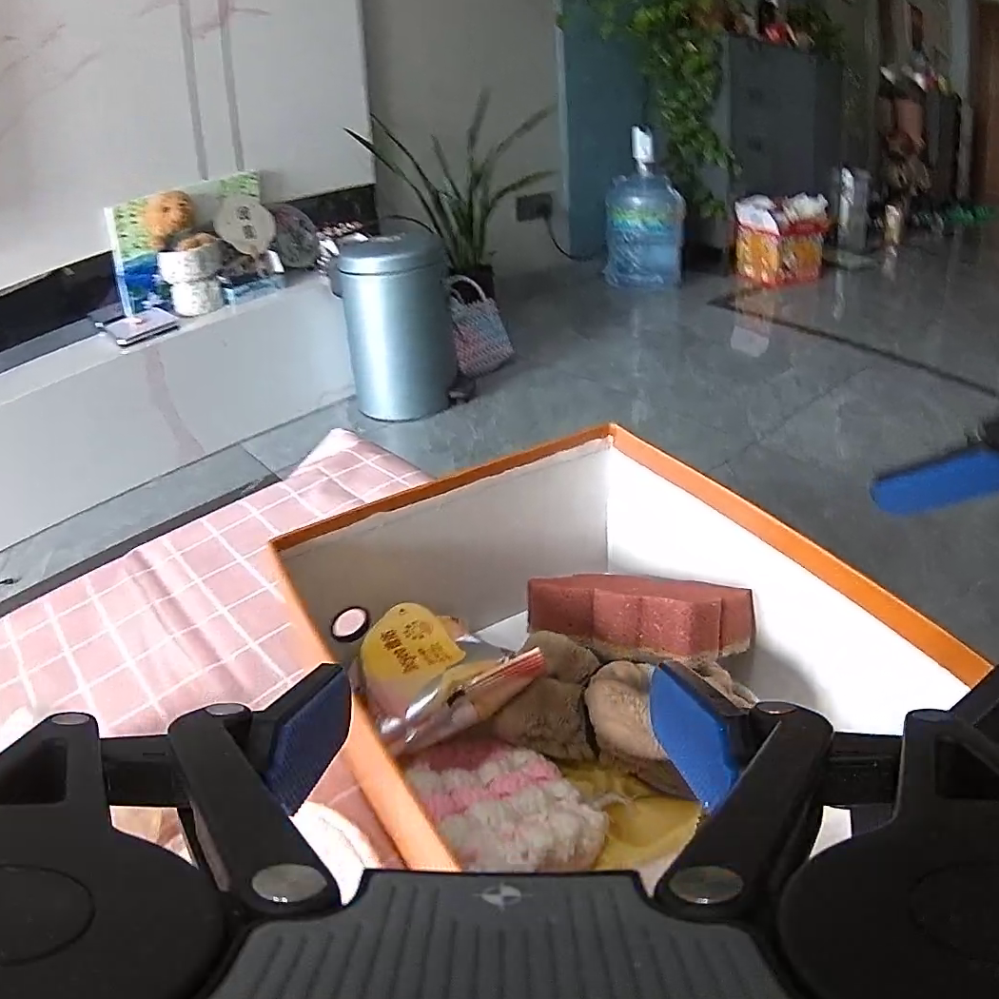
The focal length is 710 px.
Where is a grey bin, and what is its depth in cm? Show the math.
Position in the image: (393, 330)
Opposite edges: (348, 337), (450, 316)
Span in the image = sqrt((450 - 348)^2 + (337 - 316)^2) = 104 px
Physical span ≈ 23.6 cm
Distance = focal length * physical span / span in the image = 710 * 23.6 / 104 = 161.1 cm
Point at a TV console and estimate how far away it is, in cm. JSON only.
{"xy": [22, 444], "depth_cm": 120.4}
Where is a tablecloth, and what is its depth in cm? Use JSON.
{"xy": [22, 663], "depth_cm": 40.0}
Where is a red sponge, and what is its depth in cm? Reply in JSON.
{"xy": [640, 620], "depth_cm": 31.2}
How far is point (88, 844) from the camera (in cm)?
5.8
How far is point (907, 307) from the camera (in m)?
2.284
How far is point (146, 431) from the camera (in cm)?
140.0
